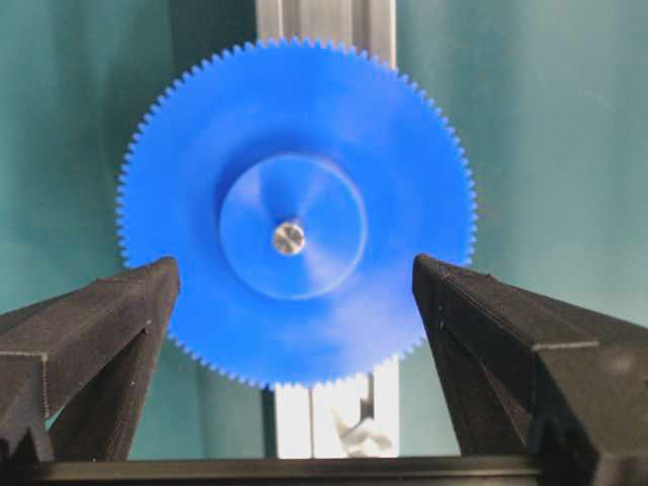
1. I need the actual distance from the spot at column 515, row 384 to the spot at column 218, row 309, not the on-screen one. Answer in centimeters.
20.1cm
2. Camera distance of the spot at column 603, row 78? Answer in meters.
0.307m
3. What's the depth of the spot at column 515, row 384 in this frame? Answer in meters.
0.103m
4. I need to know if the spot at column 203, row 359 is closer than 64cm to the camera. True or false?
True
